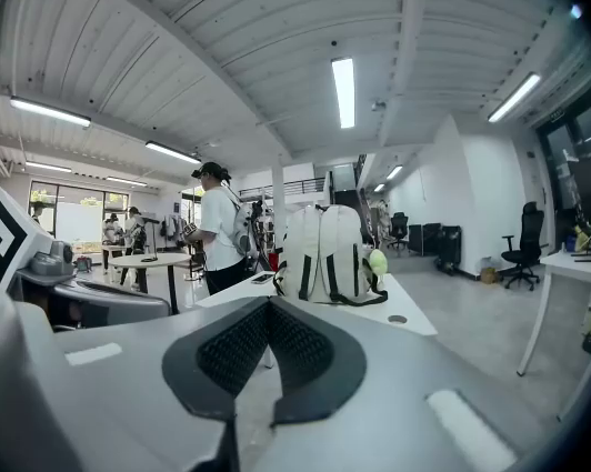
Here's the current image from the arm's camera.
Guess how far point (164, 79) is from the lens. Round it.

About 108 cm.

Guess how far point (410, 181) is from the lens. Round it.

About 410 cm.

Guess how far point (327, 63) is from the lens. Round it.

About 132 cm.

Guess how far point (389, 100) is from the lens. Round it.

About 181 cm.

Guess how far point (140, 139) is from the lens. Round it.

About 180 cm.

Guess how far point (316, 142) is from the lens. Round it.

About 329 cm.

